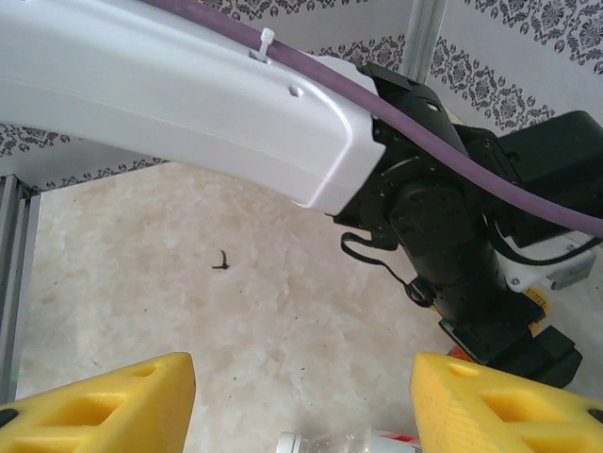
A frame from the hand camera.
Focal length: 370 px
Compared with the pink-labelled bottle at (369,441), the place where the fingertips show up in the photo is higher.
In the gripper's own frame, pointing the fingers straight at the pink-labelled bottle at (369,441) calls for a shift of 5.4 cm to the right and 20.3 cm down.
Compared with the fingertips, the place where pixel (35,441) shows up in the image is lower.
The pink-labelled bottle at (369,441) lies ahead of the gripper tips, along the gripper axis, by 12.0 cm.
